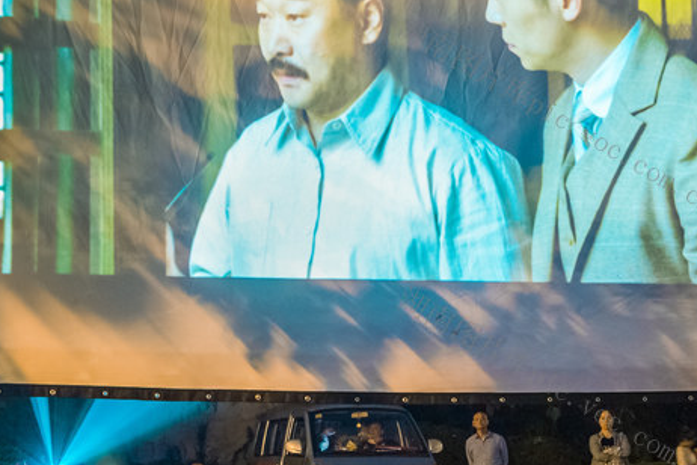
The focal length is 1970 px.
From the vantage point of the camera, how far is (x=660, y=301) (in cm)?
1534

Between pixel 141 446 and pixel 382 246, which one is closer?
pixel 382 246

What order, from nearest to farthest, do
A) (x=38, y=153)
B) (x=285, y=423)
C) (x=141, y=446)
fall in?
(x=38, y=153) → (x=285, y=423) → (x=141, y=446)

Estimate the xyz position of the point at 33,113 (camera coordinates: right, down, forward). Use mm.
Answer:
(-2268, -855, 14127)

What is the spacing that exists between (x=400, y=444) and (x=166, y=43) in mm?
9326

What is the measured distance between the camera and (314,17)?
14.8 metres

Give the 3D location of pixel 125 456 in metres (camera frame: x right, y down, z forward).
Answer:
(-3.22, 3.25, 28.47)

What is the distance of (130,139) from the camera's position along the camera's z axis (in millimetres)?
14383

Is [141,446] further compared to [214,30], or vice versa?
[141,446]

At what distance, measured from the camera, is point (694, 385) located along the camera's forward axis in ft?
50.4

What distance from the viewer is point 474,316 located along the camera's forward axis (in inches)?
589

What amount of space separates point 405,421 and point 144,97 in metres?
9.57

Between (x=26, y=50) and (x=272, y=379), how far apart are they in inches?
118

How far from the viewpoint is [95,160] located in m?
14.3

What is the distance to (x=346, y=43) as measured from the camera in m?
14.9

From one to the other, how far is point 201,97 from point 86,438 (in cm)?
1377

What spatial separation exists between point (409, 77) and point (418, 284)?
157cm

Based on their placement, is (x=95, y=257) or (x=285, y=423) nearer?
(x=95, y=257)

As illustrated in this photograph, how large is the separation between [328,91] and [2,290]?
288 cm

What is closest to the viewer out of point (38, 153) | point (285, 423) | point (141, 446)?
point (38, 153)

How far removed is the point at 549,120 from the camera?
50.1ft

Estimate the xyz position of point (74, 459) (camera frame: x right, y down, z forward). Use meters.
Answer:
(-3.67, 3.05, 26.34)

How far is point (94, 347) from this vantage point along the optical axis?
14.0m
